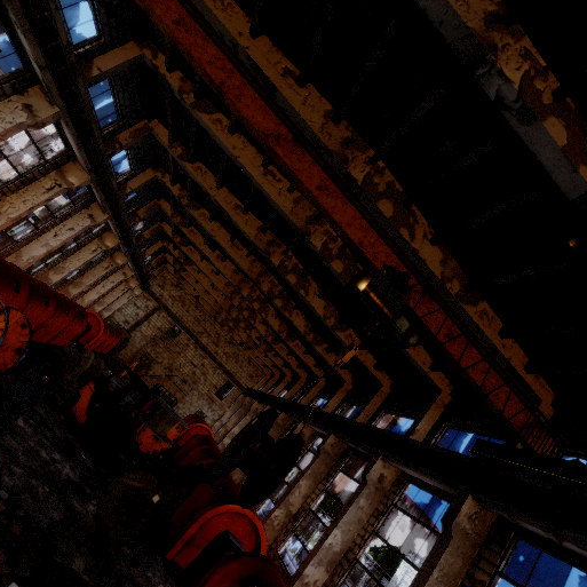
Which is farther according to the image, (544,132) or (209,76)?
(209,76)

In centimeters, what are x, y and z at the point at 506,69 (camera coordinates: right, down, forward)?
(341, -359, 567)

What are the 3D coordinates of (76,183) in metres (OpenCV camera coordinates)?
(-9.33, -4.74, 16.32)

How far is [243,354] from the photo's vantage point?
44010 mm

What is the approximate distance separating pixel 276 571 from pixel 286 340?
19.2m

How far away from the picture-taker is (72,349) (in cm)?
2243

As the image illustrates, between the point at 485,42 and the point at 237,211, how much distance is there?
1386 cm

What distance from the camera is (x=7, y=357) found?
9.13 m

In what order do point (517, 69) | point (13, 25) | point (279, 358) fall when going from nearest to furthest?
point (517, 69) < point (13, 25) < point (279, 358)

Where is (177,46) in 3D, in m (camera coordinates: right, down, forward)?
(-2.44, -5.25, 7.92)

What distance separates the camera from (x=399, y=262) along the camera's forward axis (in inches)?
335

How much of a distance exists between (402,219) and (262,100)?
4.72 metres

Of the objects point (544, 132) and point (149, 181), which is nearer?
point (544, 132)

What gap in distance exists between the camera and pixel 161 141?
17.9m

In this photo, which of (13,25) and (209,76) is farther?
(13,25)

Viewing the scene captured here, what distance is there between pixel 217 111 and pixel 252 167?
2428 millimetres

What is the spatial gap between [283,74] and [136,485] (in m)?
11.0

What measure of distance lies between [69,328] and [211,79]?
1641 cm

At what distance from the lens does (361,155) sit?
10.0m

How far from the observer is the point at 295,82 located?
32.1ft

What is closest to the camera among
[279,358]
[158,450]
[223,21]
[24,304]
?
[223,21]

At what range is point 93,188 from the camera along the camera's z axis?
1809cm

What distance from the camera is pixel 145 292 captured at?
4215cm
